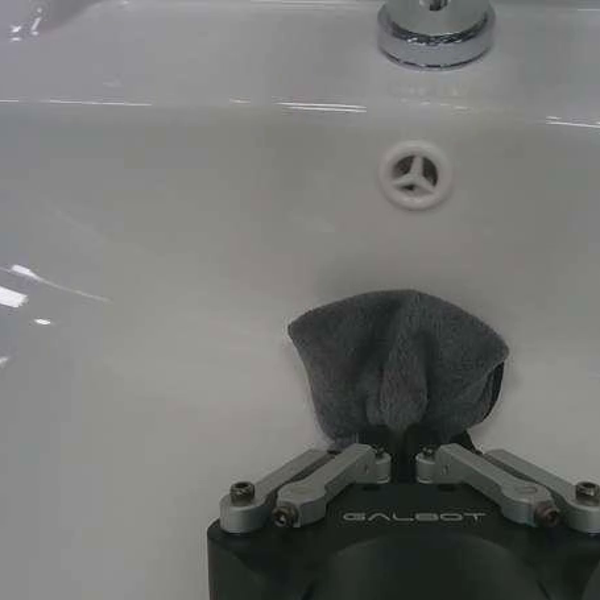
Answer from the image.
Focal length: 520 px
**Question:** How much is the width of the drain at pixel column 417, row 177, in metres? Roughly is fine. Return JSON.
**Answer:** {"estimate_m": 0.03}

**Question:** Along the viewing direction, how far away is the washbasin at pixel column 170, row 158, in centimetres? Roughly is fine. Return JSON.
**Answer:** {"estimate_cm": 21}

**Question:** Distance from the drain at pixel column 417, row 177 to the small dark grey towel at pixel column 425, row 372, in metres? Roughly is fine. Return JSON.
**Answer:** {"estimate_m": 0.08}

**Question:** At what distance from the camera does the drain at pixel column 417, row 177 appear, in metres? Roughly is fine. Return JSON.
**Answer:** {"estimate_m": 0.20}

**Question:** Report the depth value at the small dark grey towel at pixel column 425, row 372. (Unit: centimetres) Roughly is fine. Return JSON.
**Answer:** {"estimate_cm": 19}

